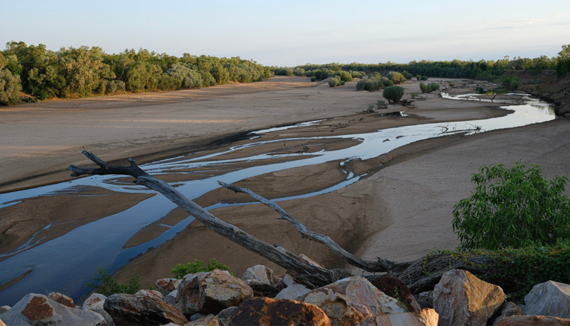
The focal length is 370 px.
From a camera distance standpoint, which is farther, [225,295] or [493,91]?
[493,91]

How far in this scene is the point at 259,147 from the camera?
72.0 feet

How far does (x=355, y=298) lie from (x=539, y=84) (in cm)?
7415

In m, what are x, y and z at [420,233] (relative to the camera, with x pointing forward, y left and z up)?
(10.56, -3.90, -2.02)

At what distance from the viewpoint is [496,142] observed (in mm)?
21484

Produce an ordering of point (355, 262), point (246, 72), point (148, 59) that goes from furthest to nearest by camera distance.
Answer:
1. point (246, 72)
2. point (148, 59)
3. point (355, 262)

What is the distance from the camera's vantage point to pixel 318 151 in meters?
21.0

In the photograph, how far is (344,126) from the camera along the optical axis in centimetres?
2895

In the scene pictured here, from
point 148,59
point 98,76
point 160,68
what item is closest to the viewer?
point 98,76

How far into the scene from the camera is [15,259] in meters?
9.71

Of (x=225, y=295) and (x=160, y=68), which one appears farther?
(x=160, y=68)

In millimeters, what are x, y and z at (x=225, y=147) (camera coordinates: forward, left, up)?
(22234, 3574, 966)

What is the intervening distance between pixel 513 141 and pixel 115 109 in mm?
31147

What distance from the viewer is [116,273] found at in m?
9.19

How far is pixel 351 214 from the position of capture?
40.5 feet

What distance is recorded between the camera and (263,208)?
12695 mm

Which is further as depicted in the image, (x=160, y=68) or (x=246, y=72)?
(x=246, y=72)

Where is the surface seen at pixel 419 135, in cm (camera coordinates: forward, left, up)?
(2583, -948, 196)

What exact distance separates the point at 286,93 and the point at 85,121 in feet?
94.1

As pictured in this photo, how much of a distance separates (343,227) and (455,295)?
7074 mm

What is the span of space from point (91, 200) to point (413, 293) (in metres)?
12.3

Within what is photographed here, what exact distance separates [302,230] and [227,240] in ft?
13.7

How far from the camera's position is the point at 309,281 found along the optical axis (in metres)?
5.93
